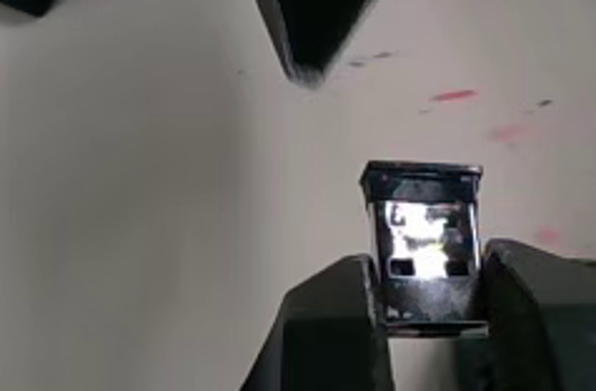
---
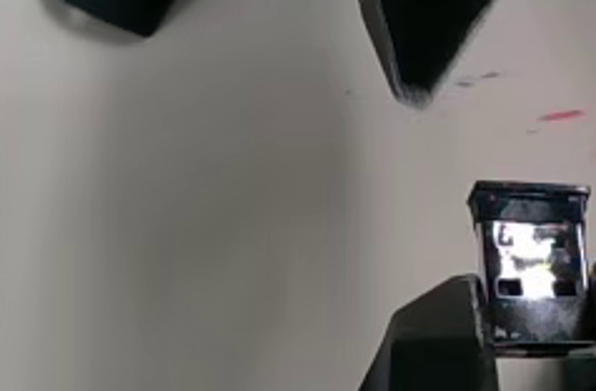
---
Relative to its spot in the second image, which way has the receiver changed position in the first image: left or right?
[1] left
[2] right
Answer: 1
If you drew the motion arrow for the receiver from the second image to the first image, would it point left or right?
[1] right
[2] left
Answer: 2
